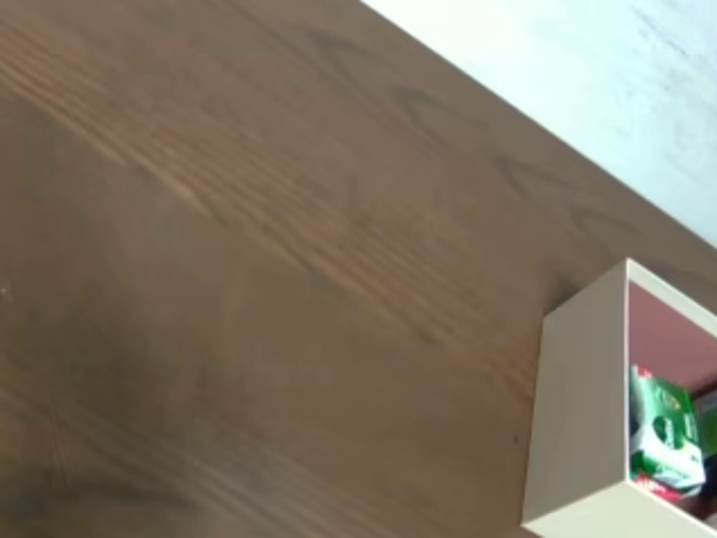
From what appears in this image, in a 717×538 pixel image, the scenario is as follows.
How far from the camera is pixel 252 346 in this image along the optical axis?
441 millimetres

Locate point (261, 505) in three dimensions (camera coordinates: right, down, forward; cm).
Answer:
(-5.3, 12.8, 38.8)

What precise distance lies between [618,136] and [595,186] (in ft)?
0.176

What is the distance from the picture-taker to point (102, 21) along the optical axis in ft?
1.737

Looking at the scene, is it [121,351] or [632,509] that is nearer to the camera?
[121,351]

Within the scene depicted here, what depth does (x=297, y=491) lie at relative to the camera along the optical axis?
15.86 inches

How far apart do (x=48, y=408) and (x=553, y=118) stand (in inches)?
22.53

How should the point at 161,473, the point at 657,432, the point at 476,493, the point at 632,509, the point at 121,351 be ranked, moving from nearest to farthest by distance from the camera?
the point at 161,473
the point at 121,351
the point at 632,509
the point at 476,493
the point at 657,432

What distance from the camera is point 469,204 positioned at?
632 mm

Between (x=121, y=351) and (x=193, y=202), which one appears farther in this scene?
(x=193, y=202)

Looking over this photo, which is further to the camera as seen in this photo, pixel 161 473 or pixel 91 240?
pixel 91 240

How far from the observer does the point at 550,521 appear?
17.93 inches

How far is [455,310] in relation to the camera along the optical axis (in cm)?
55.1

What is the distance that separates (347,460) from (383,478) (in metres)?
0.026

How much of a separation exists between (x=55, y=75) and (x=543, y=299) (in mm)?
404

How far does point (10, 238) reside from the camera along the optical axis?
15.73 inches

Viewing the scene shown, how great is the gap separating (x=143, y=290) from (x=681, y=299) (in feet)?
1.276

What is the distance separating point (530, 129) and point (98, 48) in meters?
0.423

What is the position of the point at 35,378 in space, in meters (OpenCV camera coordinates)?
(-0.163, 0.055, 0.364)

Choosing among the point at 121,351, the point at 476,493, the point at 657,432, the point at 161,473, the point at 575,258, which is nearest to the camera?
the point at 161,473

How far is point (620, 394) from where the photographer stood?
1.477ft

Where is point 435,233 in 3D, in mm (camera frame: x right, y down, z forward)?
(61, -27, 588)

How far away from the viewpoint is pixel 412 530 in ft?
1.402
